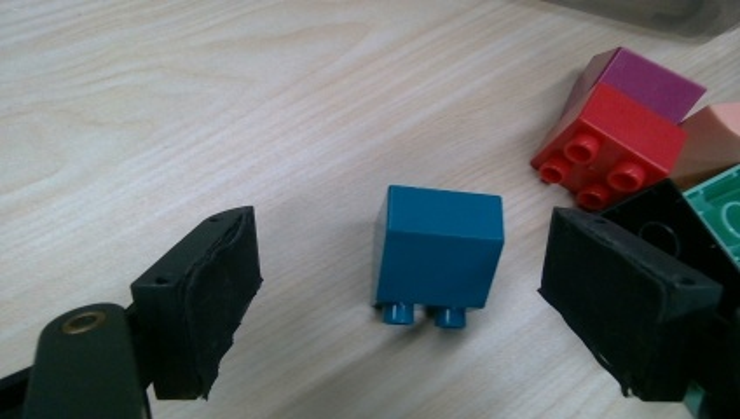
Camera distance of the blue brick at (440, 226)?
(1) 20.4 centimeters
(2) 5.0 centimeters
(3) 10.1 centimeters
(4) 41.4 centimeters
(3)
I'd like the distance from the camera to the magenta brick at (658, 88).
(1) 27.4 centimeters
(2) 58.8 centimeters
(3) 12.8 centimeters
(3)
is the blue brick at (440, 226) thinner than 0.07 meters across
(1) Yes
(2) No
(1)
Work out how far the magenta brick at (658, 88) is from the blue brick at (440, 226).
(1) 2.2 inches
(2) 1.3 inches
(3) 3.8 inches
(3)
